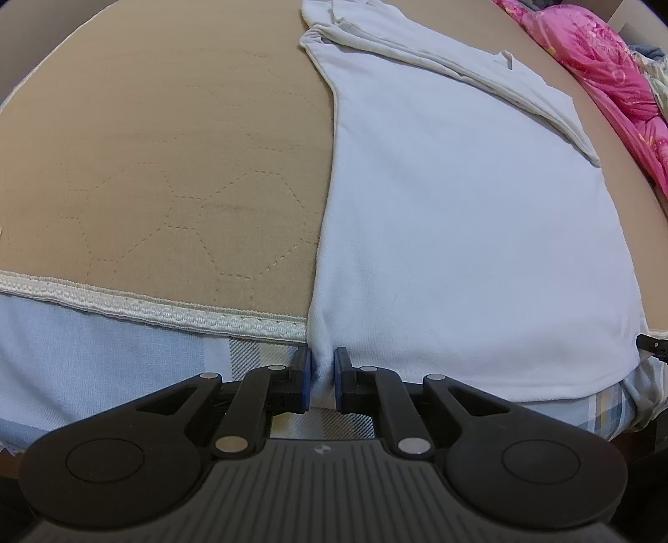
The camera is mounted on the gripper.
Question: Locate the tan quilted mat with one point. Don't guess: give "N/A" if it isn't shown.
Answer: (x=167, y=167)

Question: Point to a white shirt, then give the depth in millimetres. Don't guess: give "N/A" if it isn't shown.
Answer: (x=459, y=234), 210 mm

